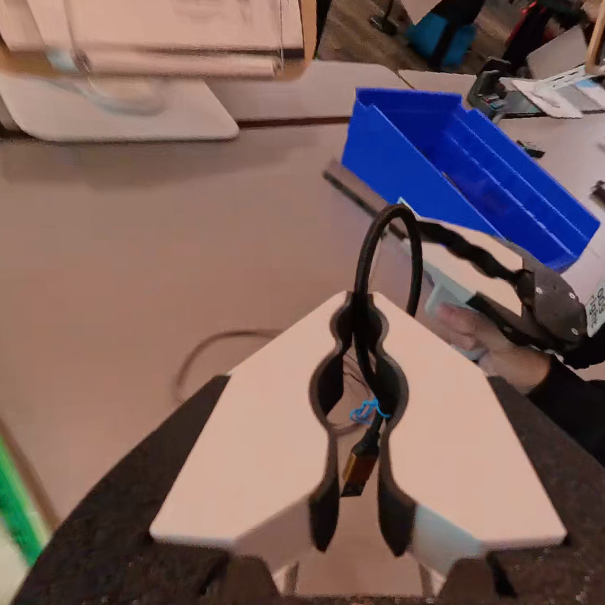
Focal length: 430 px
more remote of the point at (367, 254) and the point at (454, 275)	The point at (454, 275).
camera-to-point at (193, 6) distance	42.2 centimeters.
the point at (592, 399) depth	32.6 centimeters.
